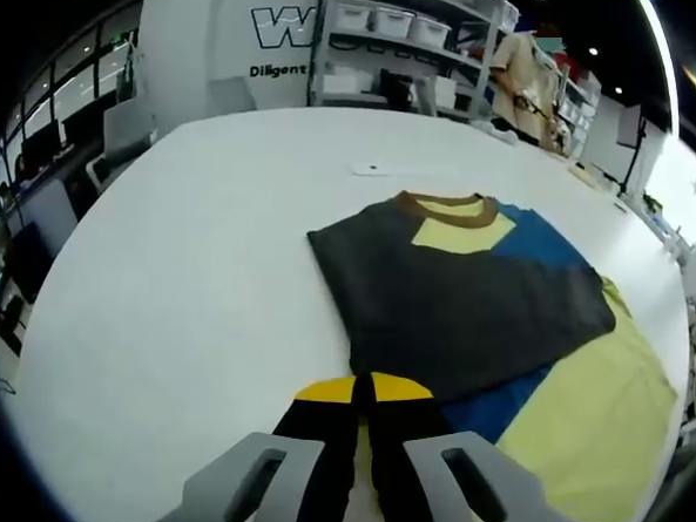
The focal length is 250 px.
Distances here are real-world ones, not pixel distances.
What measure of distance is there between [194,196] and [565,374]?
0.41m

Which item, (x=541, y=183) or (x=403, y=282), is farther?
(x=541, y=183)

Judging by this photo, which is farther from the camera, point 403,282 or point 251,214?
point 251,214

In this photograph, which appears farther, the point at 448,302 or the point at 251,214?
the point at 251,214

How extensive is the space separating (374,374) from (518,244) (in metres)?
0.22

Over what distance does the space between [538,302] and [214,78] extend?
8.412 ft

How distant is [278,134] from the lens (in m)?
0.45

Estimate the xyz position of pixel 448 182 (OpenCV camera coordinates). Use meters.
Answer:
(0.147, -0.117, 0.333)

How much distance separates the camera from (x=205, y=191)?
264 mm

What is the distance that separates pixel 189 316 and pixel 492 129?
114.2 cm

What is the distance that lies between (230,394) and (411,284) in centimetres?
13.6

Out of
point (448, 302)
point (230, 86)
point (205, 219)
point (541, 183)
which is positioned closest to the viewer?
point (448, 302)

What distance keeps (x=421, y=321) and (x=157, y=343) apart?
0.575ft

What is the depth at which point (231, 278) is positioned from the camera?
6.71 inches

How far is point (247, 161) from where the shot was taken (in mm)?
335

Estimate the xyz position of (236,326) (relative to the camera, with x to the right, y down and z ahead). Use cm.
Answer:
(-7.1, 4.1, 14.2)

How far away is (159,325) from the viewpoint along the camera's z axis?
5.22 inches

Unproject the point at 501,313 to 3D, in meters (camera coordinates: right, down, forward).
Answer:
(0.111, 0.038, 0.153)

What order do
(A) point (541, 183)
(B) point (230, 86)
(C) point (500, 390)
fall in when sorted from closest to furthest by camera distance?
1. (C) point (500, 390)
2. (A) point (541, 183)
3. (B) point (230, 86)

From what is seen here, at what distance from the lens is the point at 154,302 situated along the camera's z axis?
14.5 centimetres

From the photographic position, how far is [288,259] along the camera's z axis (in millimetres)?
190

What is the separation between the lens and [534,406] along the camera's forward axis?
0.341ft

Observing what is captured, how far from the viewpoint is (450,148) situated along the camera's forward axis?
490 millimetres
